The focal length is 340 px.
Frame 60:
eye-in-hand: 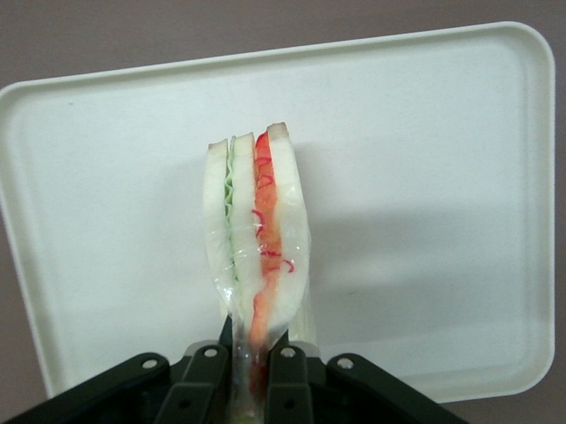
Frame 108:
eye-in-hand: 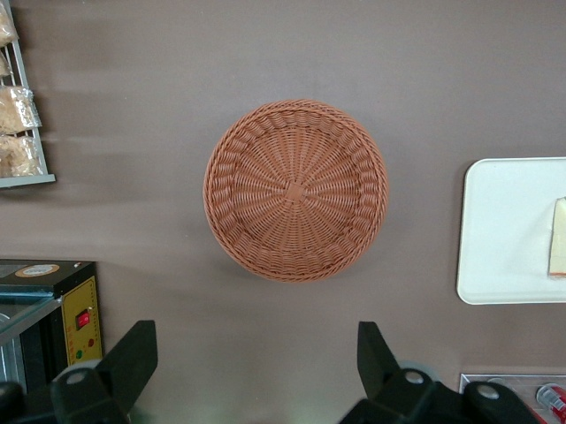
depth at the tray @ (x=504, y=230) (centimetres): 60.7
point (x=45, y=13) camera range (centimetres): 55.0
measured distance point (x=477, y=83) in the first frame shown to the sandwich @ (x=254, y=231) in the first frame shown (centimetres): 19.7
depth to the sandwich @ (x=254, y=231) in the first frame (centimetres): 14.0
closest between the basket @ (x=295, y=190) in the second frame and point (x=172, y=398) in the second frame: basket @ (x=295, y=190) in the second frame
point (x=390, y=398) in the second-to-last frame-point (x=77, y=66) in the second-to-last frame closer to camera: point (x=390, y=398) in the second-to-last frame
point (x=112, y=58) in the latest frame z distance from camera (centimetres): 56.1
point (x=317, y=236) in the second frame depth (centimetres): 60.1
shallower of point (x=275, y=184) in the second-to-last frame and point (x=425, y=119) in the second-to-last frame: point (x=275, y=184) in the second-to-last frame
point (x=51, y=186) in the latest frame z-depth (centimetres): 60.3
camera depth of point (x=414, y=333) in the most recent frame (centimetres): 64.9
